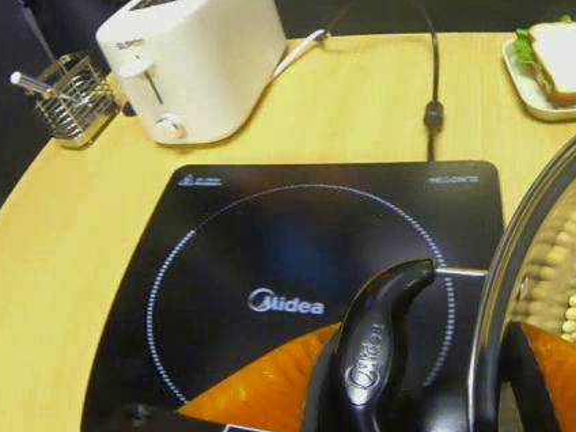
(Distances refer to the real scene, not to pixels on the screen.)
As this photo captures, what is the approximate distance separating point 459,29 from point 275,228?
0.456m

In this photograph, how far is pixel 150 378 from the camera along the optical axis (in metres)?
0.250

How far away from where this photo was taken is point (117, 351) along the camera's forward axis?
0.268m

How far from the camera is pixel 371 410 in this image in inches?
4.35

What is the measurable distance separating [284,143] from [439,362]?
0.281 meters

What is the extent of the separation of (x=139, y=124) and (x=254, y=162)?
192 millimetres

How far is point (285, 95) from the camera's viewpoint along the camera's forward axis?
47.3 cm

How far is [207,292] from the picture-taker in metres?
0.277

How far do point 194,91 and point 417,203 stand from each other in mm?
240

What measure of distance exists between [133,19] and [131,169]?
6.90 inches

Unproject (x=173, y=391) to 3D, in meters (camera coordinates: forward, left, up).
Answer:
(0.240, 0.079, -0.120)

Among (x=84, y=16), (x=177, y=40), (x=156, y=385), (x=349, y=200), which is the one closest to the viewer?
(x=156, y=385)

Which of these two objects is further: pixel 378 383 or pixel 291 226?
pixel 291 226

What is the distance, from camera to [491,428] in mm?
92

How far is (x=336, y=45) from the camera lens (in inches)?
20.49

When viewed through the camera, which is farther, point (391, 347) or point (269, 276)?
point (269, 276)

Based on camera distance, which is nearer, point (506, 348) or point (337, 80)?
point (506, 348)

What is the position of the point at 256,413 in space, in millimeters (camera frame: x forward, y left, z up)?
(99, 12, -55)

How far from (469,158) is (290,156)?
16.6 centimetres

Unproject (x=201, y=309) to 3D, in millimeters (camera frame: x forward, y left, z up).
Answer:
(271, 58, -67)

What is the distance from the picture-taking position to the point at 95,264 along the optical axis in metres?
0.380

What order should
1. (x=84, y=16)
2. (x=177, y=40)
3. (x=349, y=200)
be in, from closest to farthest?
(x=349, y=200) < (x=177, y=40) < (x=84, y=16)

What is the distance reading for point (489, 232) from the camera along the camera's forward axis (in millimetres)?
247
